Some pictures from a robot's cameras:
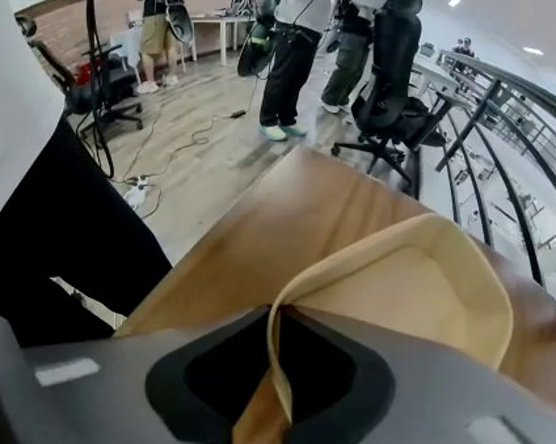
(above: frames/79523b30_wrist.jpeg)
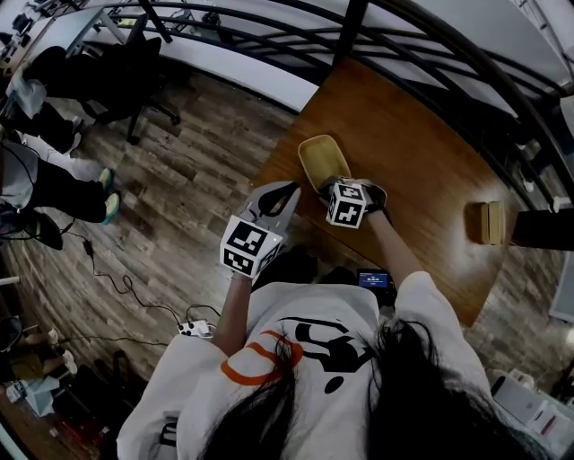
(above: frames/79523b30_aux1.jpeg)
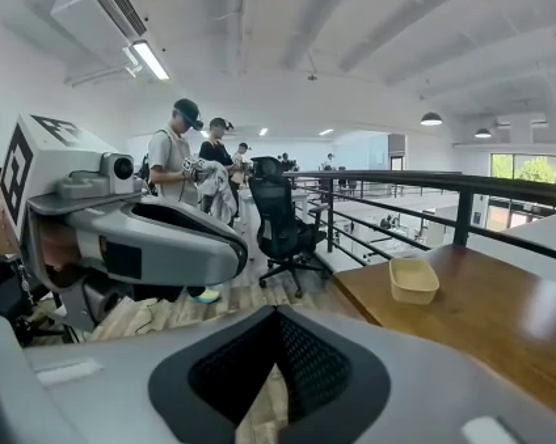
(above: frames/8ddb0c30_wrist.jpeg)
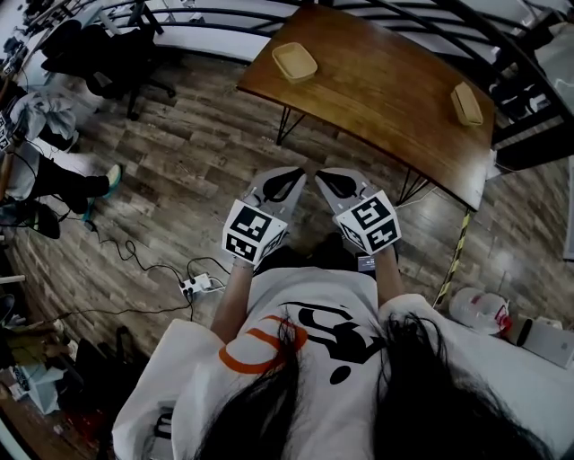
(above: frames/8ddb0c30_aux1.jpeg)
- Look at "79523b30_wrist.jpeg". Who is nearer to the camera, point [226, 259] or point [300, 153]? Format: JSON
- {"value": "point [226, 259]"}
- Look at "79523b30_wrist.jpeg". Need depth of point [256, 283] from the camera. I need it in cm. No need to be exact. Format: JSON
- {"value_cm": 14}
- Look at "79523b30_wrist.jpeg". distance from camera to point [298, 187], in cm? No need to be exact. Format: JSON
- {"value_cm": 19}
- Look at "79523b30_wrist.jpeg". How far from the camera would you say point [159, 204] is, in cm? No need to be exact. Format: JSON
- {"value_cm": 103}
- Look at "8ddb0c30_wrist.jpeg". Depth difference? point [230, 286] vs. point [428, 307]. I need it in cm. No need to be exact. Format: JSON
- {"value_cm": 140}
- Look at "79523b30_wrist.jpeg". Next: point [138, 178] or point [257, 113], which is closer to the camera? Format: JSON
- {"value": "point [138, 178]"}
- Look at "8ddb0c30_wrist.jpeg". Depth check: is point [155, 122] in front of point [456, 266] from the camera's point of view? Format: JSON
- {"value": false}
